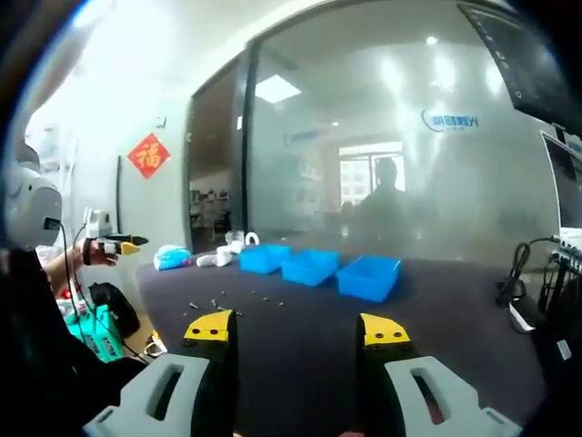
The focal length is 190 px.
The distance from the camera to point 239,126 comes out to 1027 millimetres.
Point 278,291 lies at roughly 447 millimetres from the camera.
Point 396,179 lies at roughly 639 millimetres from the camera.
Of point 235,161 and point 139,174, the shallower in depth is point 235,161.
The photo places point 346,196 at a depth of 762 millimetres.
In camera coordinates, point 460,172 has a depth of 492 millimetres.
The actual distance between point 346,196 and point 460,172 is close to 471 millimetres.
